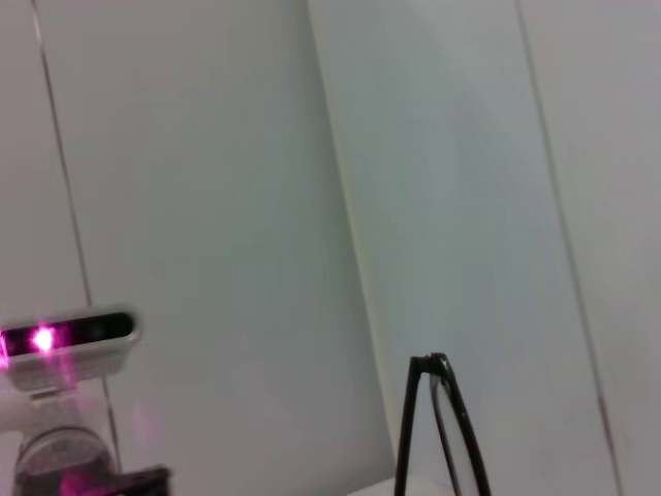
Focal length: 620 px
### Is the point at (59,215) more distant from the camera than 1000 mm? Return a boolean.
False

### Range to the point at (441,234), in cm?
Around 78.7 cm

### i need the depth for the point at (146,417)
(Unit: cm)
Around 80.5 cm

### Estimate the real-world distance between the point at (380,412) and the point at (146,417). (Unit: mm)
Around 352 mm

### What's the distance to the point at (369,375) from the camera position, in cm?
Around 95.8 cm

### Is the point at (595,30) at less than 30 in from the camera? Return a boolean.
True

